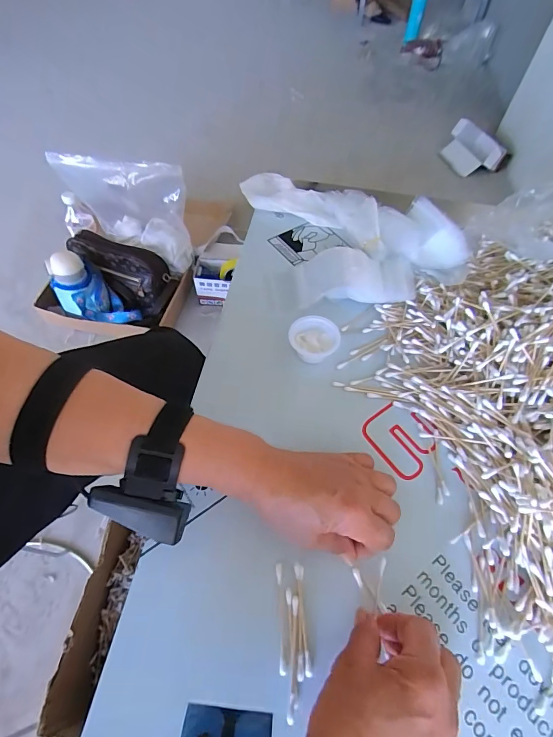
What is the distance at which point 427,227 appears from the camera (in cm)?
48.4

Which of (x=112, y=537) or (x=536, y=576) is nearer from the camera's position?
(x=536, y=576)

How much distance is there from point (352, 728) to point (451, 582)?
0.485ft

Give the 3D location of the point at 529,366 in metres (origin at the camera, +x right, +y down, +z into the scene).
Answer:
(0.240, -0.003, 0.343)

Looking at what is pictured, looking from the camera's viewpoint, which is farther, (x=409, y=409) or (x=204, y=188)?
(x=204, y=188)

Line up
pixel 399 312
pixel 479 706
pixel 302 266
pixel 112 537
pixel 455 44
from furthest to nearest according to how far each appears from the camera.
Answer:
pixel 455 44 > pixel 112 537 > pixel 302 266 > pixel 399 312 > pixel 479 706

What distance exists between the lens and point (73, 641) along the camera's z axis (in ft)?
1.729

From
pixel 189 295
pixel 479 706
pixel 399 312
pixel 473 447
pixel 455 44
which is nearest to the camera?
pixel 479 706

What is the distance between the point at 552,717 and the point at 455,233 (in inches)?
18.64

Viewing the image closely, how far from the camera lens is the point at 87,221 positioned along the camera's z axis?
3.385 ft

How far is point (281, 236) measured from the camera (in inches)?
20.62

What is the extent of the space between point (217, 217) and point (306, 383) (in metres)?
0.968

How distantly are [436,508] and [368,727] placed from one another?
177 millimetres

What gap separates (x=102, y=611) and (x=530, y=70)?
2.188 meters

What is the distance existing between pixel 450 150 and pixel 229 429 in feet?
5.662

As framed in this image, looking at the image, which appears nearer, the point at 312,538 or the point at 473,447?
the point at 312,538

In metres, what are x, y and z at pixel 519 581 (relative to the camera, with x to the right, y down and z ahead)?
(0.203, 0.177, 0.303)

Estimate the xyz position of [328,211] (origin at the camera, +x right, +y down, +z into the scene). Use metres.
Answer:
(0.078, -0.231, 0.544)

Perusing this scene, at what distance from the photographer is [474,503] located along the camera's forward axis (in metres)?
0.332

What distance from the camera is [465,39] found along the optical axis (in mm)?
1781

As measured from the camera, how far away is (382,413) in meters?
0.384

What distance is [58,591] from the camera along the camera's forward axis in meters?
0.696

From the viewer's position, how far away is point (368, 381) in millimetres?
399
